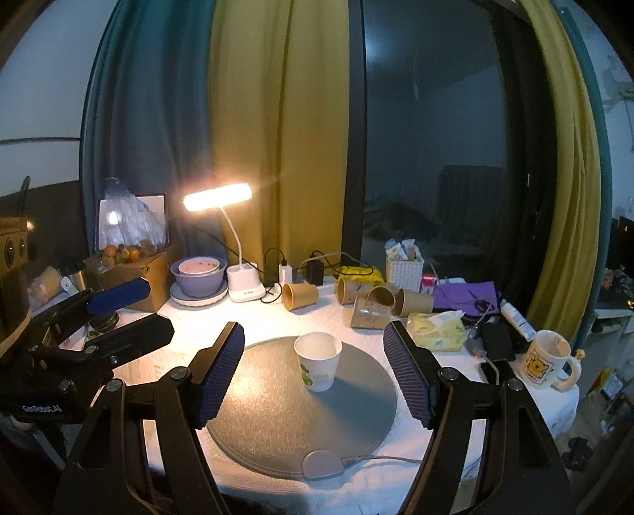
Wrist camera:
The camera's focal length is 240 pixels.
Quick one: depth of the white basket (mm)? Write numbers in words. six hundred forty-five millimetres
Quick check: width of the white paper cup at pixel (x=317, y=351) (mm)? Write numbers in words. fifty-nine millimetres
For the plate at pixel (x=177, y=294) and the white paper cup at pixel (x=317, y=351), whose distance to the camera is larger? the plate
